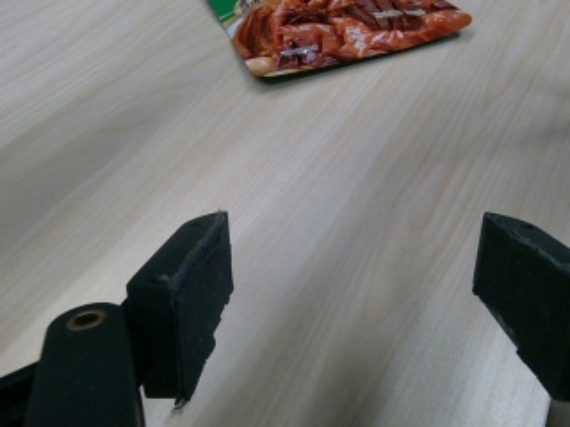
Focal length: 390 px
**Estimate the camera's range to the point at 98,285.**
17 cm

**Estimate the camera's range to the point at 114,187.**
21 cm

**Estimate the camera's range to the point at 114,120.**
24 cm

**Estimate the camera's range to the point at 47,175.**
21 cm

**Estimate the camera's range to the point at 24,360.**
16 cm

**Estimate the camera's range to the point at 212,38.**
28 cm

